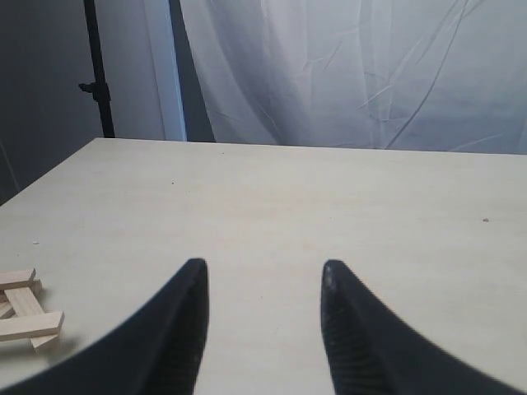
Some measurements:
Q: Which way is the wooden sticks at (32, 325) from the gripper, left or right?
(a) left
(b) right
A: a
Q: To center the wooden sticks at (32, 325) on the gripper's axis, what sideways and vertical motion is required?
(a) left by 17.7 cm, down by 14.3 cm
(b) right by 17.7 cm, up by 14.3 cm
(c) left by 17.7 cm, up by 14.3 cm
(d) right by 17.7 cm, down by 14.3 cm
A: a
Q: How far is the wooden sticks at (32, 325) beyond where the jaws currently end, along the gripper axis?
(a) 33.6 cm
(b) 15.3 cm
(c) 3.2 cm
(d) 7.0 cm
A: b
